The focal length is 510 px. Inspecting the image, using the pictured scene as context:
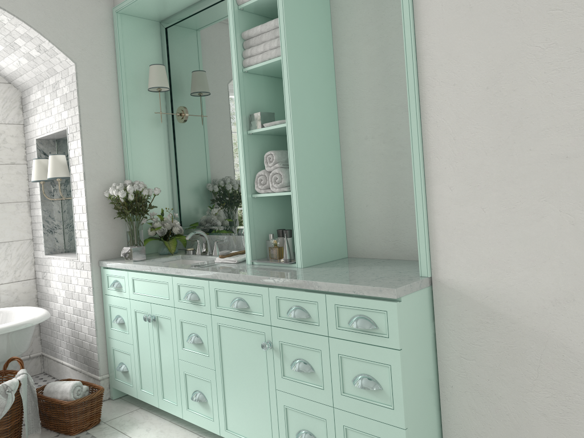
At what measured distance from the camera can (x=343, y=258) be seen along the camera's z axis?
3247 mm

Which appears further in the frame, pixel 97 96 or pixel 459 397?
pixel 97 96

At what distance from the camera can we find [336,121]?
3.26 meters

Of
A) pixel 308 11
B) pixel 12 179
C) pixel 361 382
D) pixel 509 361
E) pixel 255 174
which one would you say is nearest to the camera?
pixel 509 361

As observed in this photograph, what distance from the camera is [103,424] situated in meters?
3.69

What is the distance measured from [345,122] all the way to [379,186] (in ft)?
1.55

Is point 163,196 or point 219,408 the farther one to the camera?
point 163,196

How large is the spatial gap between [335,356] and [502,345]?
76cm

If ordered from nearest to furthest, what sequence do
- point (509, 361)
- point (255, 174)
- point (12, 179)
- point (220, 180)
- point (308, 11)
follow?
point (509, 361) → point (308, 11) → point (255, 174) → point (220, 180) → point (12, 179)

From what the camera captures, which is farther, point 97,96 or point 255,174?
point 97,96

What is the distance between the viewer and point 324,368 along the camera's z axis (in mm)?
2518

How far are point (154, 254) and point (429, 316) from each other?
2677 millimetres

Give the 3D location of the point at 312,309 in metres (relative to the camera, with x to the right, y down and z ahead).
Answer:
(0.10, 0.57, 2.56)

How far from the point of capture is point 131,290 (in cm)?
380

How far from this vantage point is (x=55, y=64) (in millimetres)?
4198

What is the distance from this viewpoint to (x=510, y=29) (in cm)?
210

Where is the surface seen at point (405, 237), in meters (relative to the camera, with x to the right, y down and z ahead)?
(0.67, 0.23, 2.98)

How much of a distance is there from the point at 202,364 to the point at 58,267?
80.6 inches

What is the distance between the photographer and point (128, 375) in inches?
154

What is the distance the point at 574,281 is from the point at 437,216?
0.63m

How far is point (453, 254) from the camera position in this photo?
2.33 meters

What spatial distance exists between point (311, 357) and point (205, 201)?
2063 mm

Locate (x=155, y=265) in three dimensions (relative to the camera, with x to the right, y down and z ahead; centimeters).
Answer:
(-97, 48, 358)
